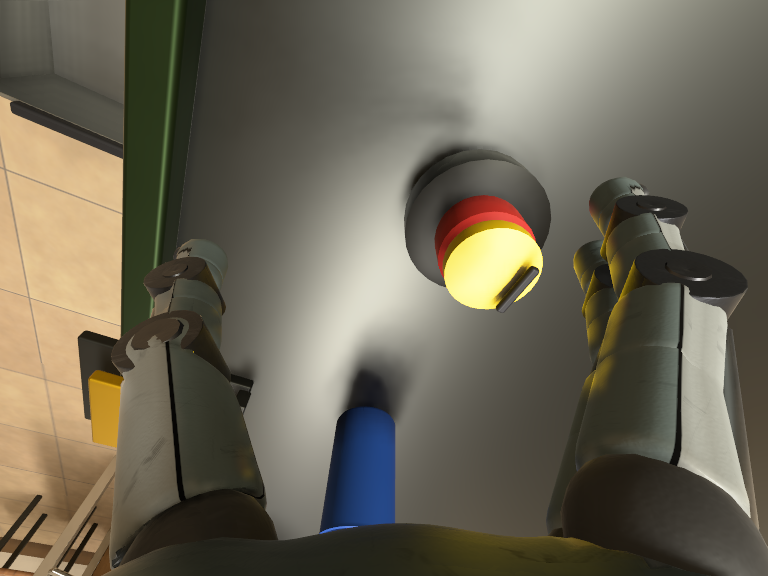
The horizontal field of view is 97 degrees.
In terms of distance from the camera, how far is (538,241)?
248mm

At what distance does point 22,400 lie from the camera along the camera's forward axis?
6.208 ft

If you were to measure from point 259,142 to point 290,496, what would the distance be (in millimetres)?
564

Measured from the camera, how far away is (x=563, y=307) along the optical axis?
1.060ft

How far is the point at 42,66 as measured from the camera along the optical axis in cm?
91.8

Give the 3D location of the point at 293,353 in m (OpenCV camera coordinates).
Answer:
(-0.098, 0.071, 0.370)

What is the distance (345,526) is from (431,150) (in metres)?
0.333

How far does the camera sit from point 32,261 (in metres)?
1.348

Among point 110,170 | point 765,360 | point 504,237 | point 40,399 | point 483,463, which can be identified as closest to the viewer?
point 504,237

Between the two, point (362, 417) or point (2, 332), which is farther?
point (2, 332)

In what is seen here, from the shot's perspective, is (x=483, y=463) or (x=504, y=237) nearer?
(x=504, y=237)

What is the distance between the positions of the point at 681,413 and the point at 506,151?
9.27 inches

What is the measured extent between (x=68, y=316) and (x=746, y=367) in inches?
83.73

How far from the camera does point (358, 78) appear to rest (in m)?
0.220

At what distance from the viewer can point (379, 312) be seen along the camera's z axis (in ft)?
1.093

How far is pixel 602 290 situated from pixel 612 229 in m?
0.019

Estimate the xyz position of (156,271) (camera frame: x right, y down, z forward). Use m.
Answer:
(-0.073, -0.005, 0.109)

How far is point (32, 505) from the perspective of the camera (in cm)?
253.4

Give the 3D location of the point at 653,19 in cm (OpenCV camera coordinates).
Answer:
(15.7, -15.6, 19.8)

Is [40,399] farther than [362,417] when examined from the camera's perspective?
Yes

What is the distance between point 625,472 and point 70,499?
3.904 m

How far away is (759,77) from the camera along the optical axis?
213 millimetres

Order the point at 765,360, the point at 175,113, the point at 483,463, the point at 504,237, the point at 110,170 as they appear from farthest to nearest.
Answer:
the point at 110,170 → the point at 483,463 → the point at 765,360 → the point at 175,113 → the point at 504,237
